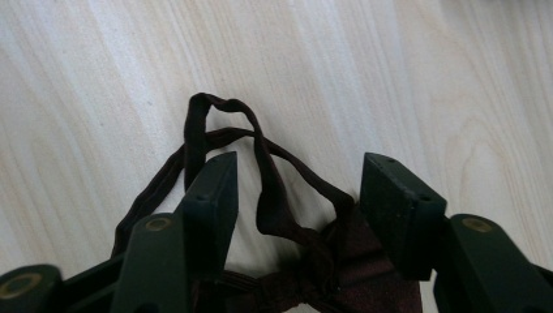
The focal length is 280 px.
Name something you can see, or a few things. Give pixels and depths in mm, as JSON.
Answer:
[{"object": "thin looped strap", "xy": [266, 171], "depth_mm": 129}]

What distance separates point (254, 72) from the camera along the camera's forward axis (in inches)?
5.14

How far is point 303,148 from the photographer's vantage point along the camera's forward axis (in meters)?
0.14

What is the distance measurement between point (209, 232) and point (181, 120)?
2.87 inches

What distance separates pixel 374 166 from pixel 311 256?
0.05m

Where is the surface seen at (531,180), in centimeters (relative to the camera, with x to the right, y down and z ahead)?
(13.6, 1.3, 15.0)

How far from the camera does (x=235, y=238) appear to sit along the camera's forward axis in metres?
0.14

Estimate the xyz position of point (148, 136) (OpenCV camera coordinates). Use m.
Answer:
(-0.058, -0.009, 0.128)

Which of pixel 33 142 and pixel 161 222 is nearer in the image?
pixel 161 222

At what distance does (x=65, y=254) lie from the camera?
0.420 feet

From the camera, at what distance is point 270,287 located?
13.0cm

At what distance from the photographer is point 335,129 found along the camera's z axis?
0.448ft

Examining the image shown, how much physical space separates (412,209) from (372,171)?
2.3 cm

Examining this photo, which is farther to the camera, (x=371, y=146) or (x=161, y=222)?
(x=371, y=146)

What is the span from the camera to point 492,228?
0.07 meters

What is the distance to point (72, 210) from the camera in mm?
127

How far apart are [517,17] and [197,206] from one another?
178 millimetres
